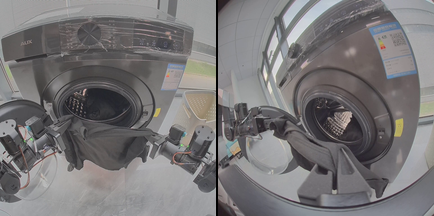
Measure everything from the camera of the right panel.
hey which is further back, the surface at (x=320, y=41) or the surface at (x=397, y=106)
The surface at (x=320, y=41)
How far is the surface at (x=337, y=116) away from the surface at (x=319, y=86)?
Approx. 45.0 centimetres
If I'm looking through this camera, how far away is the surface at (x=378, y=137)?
Approx. 17.2 centimetres
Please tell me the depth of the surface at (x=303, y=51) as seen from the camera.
Approx. 18.1 centimetres
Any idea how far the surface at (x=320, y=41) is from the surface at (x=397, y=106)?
Approx. 23.4 centimetres
